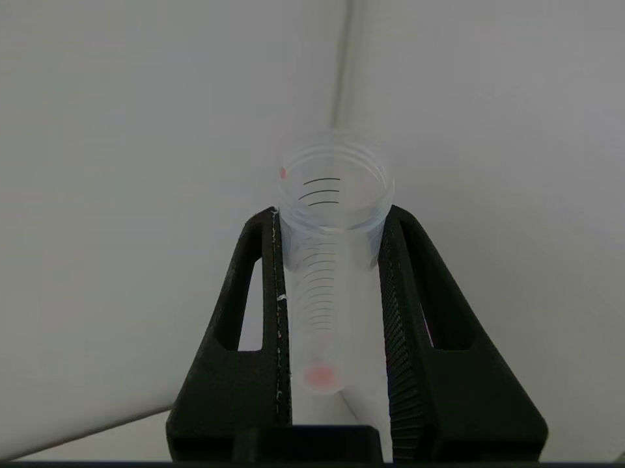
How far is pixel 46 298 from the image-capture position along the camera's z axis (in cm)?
33.4

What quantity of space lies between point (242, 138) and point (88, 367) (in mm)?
262

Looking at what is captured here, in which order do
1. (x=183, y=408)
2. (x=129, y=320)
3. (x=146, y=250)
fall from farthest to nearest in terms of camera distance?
(x=129, y=320), (x=146, y=250), (x=183, y=408)

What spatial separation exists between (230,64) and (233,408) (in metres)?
0.285

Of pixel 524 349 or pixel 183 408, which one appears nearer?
pixel 183 408

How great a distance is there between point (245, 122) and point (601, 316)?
0.265 m

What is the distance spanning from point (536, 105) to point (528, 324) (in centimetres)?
12.1

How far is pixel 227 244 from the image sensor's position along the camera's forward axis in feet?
1.281

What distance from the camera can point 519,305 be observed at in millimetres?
250

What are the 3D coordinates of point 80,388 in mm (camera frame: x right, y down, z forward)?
(-226, 150, 399)

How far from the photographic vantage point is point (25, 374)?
0.363 m

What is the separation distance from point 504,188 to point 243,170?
0.669 ft

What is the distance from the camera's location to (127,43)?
0.269m

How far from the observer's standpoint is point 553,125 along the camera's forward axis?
0.214m

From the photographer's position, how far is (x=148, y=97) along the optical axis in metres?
0.292

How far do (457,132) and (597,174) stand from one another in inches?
3.46

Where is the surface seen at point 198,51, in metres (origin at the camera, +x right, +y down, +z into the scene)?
(-0.080, -0.127, 0.292)

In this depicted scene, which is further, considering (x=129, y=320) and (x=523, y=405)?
(x=129, y=320)

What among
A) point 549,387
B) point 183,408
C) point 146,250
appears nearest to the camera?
point 183,408

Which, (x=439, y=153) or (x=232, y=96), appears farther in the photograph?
(x=232, y=96)

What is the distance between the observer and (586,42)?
196 mm

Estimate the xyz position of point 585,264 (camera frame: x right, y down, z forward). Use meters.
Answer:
(0.134, 0.015, 0.212)

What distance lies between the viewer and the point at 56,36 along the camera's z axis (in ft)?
0.819
